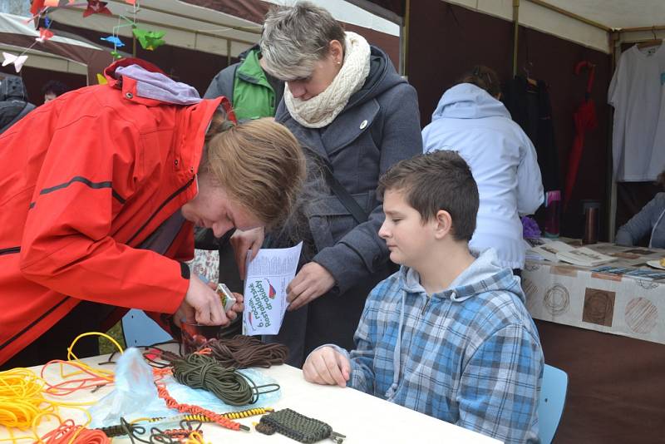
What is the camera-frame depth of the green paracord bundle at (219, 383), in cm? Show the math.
Edge pixels: (171, 361), (259, 398)
Physical size across the line of sight ≈ 19.8 cm
Size in pixels = √((259 - 171)² + (398 - 361)²) = 95 px
Focal length ≈ 690 px
Distance from the camera = focal length · physical size / size in pixels = 690 · 19.8 / 95 = 143.8 cm
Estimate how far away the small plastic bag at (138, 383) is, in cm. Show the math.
Edge pixels: (89, 412), (176, 412)
Physical size across the line of sight ≈ 15.0 cm
Size in pixels = 176 - 89 = 87 px
Distance from the camera = focal length · physical size / size in pixels = 690 · 15.0 / 87 = 119.0 cm
